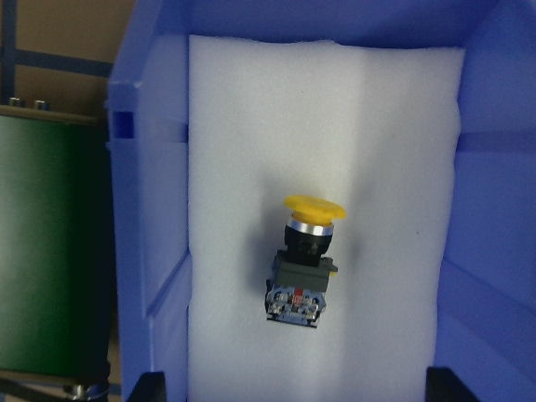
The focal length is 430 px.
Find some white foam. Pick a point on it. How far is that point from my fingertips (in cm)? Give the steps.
Where the fingertips would meet: pixel (292, 379), depth ≈ 16.0 cm
White foam: pixel (350, 126), depth ≈ 27.7 cm
Forward = object depth - fingertip depth = 27.7 - 16.0 = 11.7 cm
Right of the fingertips ≈ 4.6 cm
Down from the fingertips ≈ -12.0 cm
Distance = √(forward² + right² + down²) = √(11.7² + 4.6² + (-12.0)²) = 17.4 cm
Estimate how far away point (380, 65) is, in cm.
27.1
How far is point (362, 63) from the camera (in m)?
0.270
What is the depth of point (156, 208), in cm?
19.8
